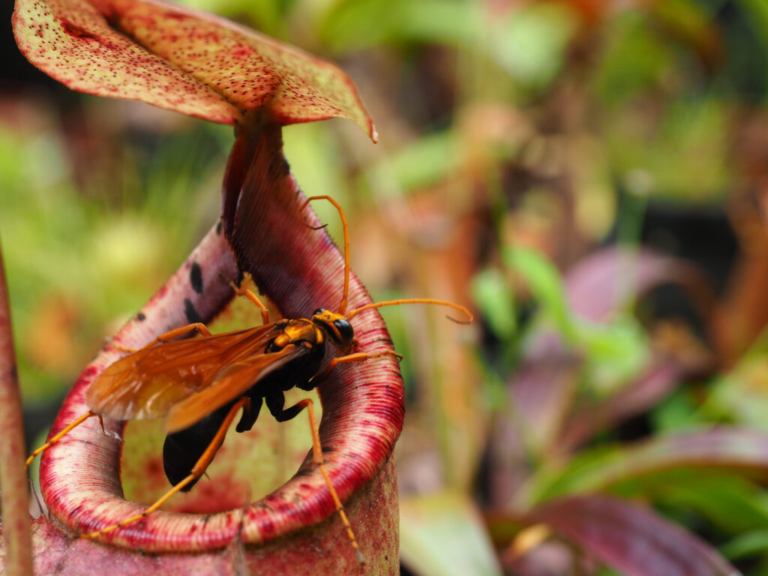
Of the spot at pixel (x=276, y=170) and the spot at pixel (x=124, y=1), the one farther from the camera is the spot at pixel (x=276, y=170).
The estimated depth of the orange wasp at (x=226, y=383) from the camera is 10 cm.
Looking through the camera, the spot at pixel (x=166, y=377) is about 11 cm away.
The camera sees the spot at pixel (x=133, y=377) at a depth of 11 cm.
